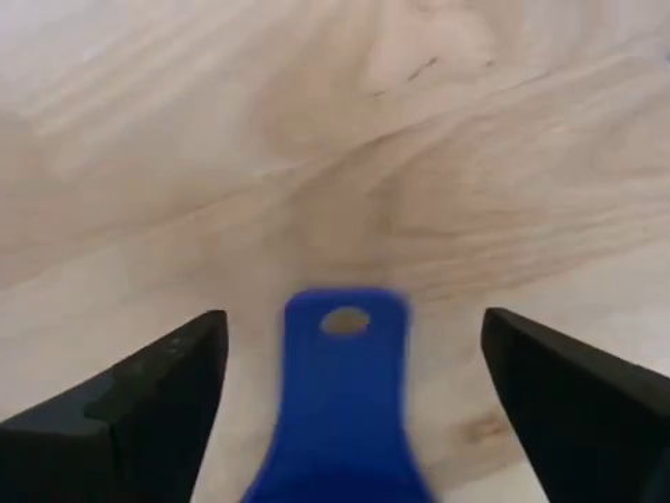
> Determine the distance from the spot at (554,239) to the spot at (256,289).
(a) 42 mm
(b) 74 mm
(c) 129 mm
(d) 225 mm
b
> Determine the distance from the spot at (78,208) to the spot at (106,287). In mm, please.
20 mm
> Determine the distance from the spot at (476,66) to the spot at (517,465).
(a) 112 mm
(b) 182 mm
a
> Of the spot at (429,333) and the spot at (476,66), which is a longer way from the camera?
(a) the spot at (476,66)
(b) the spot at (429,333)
b
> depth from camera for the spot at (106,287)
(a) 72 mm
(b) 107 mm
b
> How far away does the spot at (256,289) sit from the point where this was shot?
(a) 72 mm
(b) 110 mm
b
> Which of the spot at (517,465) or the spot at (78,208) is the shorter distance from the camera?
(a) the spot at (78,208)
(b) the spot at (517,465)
a
